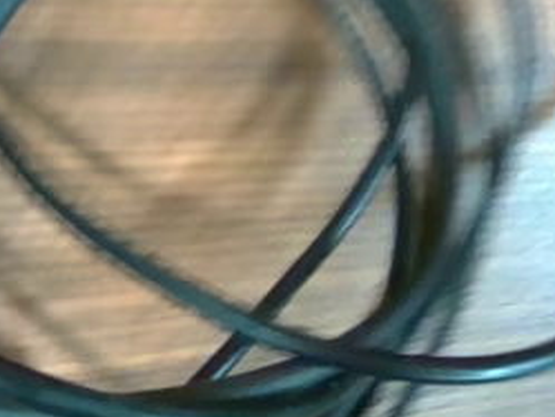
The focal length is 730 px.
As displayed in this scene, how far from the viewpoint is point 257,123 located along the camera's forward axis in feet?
0.451

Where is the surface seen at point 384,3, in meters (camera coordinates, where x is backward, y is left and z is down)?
(-0.142, -0.021, -0.041)

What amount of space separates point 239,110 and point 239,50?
0.011 metres

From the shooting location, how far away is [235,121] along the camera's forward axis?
13.6 cm

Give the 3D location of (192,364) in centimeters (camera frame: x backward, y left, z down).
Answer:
(-13.9, 1.6, 3.0)

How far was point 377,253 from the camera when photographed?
0.149 m

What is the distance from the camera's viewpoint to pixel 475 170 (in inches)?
6.03

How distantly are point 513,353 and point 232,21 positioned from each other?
0.088 meters

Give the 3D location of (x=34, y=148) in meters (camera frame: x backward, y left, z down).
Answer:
(-0.125, 0.042, -0.011)

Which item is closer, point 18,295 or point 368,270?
point 18,295

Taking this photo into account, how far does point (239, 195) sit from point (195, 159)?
0.43 inches

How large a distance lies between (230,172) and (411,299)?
44mm

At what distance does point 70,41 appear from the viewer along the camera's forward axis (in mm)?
125

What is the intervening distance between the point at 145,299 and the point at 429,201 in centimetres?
6.0

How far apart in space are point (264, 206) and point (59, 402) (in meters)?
0.059

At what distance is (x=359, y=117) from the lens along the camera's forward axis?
0.144 meters

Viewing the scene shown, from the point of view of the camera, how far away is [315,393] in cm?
11.9

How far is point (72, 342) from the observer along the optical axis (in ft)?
0.431

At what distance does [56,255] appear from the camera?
0.422ft

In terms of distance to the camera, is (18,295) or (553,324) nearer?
(18,295)
